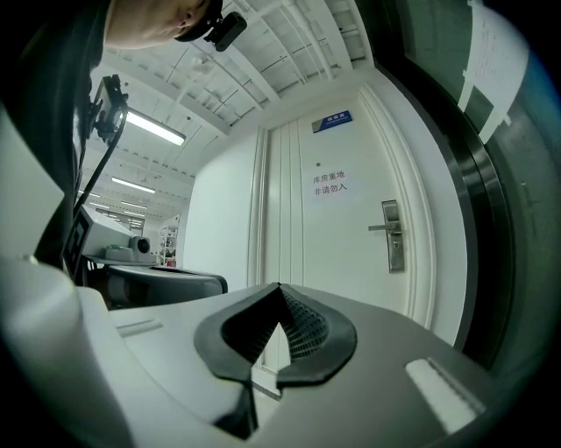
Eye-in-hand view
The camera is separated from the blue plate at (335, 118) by seventy-eight centimetres.
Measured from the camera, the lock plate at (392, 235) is fifty centimetres away.
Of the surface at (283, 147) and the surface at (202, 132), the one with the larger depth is the surface at (202, 132).
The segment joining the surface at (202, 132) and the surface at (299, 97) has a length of one hundred fifty-three centimetres.
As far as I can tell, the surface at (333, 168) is seventy-three centimetres from the camera.
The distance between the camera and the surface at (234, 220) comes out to one hundred six centimetres.
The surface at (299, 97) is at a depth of one hundred centimetres.
